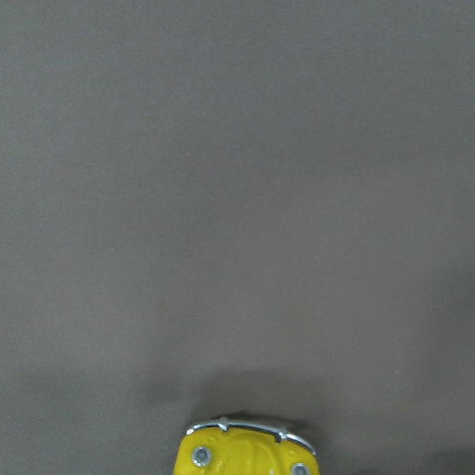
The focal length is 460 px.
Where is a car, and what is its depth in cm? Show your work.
Position in the image: (224, 445)
Endpoints: (180, 446), (312, 446)
Apparent size = 312 - 180 = 132 px
Real size ~ 4.3 cm
Depth = focal length * real size / apparent size = 460 * 4.3 / 132 = 15.0 cm
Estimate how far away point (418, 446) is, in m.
0.168
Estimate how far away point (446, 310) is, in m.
0.159
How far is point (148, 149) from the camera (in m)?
0.147
